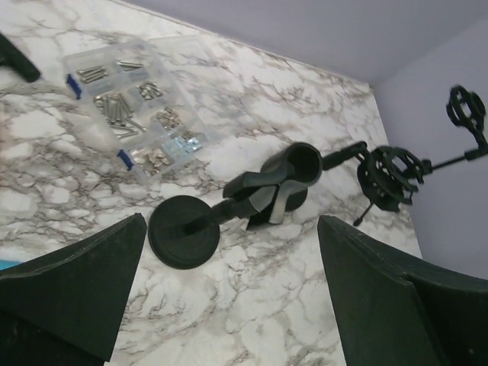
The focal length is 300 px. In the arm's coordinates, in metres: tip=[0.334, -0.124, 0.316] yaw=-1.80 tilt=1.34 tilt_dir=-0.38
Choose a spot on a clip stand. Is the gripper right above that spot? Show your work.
Clip stand: at (184, 230)
Spot straight below the gripper: (117, 281)
Error right in the image ≈ 0.076 m
Error up in the image ≈ 0.074 m
Image right, in the arm's axes = (cos(yaw), sin(yaw)) = (cos(-1.80), sin(-1.80)) = (-0.227, -0.974)
Image up, in the arm's axes = (-sin(yaw), cos(yaw)) = (0.974, -0.227)
Move = error right × image right + error up × image up = 0.076 × (-0.227, -0.974) + 0.074 × (0.974, -0.227) = (0.055, -0.091) m
Goal = tip + move = (0.334, -0.124) + (0.055, -0.091) = (0.389, -0.215) m
Length of the move = √(0.055² + (-0.091)²) = 0.106 m
Lined up (within 0.02 m)? 0.106 ≥ 0.02, so no
